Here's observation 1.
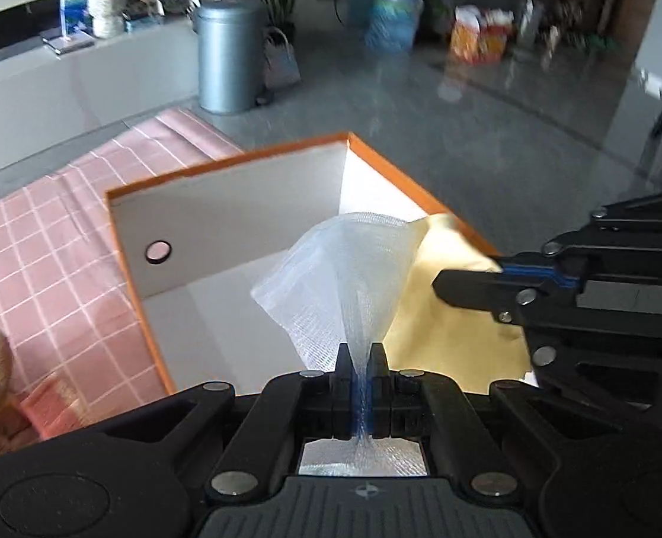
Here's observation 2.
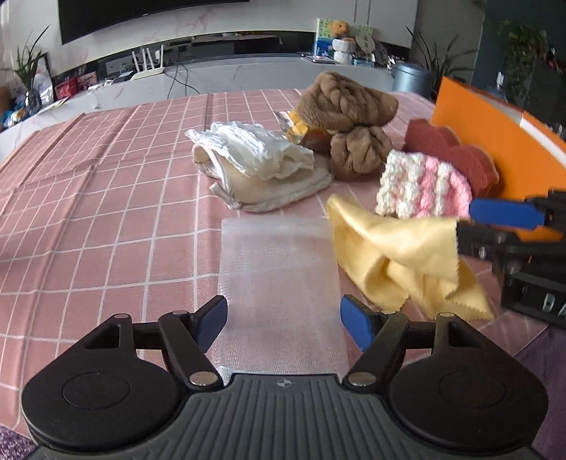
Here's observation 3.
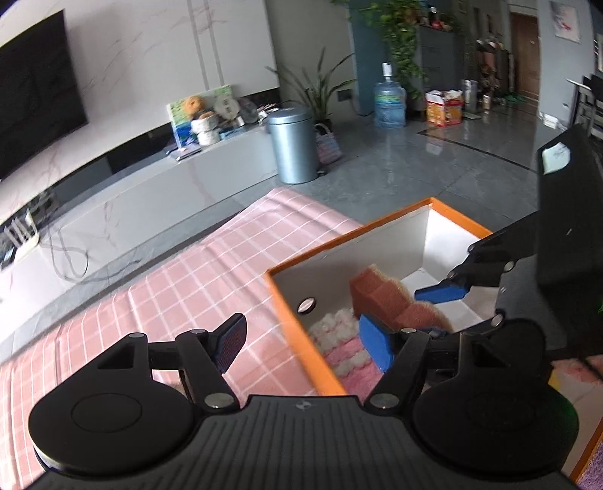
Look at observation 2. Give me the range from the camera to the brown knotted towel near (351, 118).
251 millimeters, roughly.

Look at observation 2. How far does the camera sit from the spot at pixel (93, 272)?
It's roughly 185 millimeters from the lens.

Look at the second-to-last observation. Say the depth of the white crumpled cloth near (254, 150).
229 millimeters or so.

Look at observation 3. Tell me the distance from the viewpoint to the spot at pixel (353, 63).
It's 1880 millimeters away.

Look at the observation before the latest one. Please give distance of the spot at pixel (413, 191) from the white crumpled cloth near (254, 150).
~143 millimeters

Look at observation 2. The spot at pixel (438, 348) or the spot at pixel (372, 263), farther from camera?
The spot at pixel (372, 263) is more distant.

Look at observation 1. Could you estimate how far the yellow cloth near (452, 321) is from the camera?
180 millimeters.

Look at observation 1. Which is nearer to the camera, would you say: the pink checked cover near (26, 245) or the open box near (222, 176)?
It's the open box.

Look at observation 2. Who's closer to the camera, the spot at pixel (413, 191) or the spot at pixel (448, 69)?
The spot at pixel (413, 191), by the look of it.

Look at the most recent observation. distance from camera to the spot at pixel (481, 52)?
It's roughly 2896 millimeters from the lens.

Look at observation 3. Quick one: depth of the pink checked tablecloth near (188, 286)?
About 399 millimeters.

